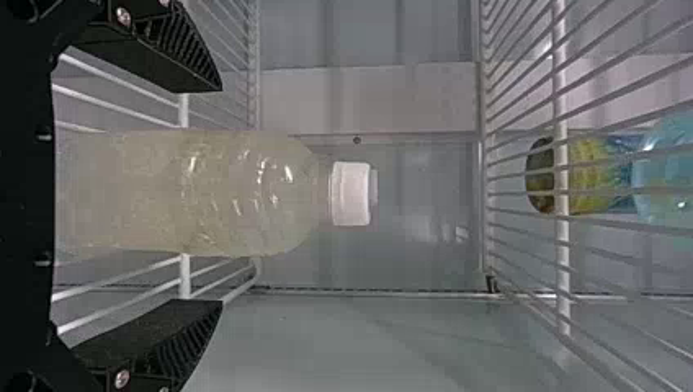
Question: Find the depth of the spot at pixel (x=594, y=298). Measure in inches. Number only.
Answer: 15.0

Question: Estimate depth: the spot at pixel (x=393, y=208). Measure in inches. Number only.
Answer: 17.8

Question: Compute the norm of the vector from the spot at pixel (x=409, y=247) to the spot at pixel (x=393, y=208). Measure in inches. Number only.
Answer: 2.1

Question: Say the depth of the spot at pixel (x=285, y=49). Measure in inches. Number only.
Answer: 18.3

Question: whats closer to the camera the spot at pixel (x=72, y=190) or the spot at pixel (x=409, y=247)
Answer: spot at pixel (x=72, y=190)

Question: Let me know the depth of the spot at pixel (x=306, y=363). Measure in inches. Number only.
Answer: 9.6

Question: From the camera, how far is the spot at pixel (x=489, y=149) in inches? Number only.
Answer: 15.8

